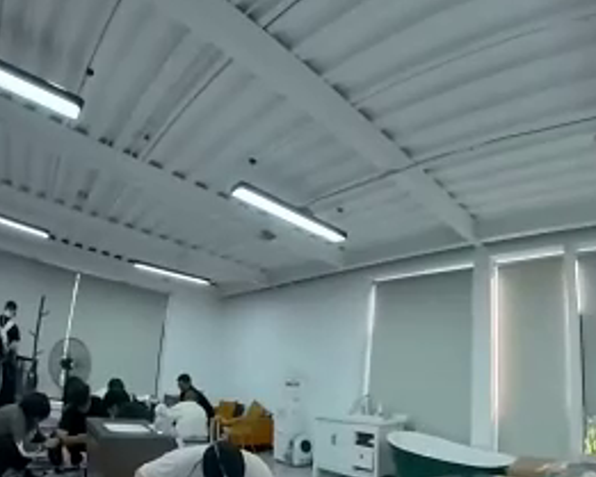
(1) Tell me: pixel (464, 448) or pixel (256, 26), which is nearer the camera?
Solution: pixel (256, 26)
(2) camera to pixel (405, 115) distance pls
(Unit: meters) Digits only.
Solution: 2.29
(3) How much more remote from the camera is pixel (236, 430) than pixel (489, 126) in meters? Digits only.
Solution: 2.82
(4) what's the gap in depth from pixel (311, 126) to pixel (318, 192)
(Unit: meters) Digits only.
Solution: 0.88
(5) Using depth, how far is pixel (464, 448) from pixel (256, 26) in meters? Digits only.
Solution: 3.55
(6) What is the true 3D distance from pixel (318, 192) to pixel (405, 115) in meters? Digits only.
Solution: 1.37
